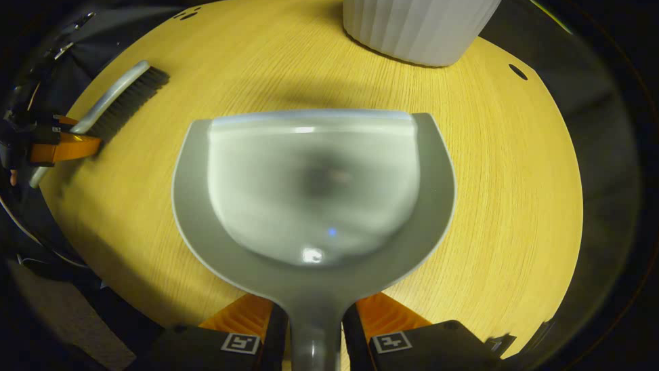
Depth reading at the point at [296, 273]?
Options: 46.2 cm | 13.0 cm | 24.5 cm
13.0 cm
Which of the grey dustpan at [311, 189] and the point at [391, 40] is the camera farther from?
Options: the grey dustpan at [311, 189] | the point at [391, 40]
the point at [391, 40]
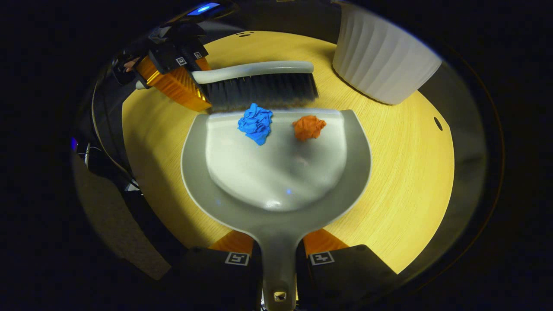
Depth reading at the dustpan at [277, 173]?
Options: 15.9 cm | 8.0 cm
15.9 cm
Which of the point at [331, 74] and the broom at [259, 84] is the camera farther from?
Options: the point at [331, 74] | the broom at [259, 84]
the point at [331, 74]
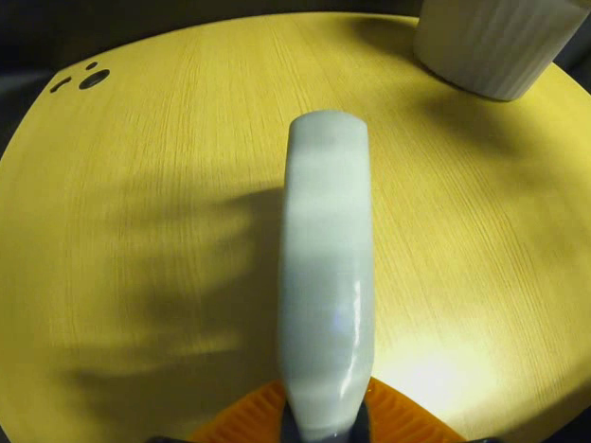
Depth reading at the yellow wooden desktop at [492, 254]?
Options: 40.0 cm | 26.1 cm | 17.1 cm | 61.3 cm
17.1 cm
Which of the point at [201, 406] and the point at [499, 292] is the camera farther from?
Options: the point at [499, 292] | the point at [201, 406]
the point at [499, 292]
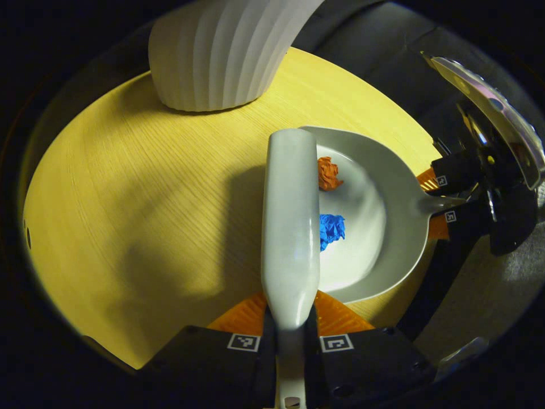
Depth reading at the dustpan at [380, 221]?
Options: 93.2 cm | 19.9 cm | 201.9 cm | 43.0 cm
19.9 cm
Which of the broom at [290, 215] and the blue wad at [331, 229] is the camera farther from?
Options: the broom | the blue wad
the blue wad
